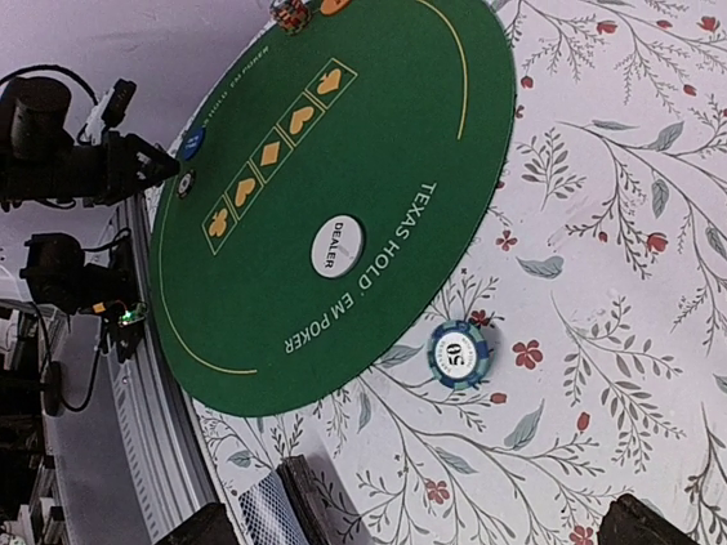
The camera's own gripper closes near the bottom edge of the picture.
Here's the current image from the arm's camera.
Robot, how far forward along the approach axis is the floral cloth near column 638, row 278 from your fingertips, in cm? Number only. 13.3
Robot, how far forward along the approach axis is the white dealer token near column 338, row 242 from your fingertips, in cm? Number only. 24.2
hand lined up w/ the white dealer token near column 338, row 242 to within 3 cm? no
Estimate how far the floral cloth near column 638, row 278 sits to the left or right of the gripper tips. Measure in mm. 117 to the right
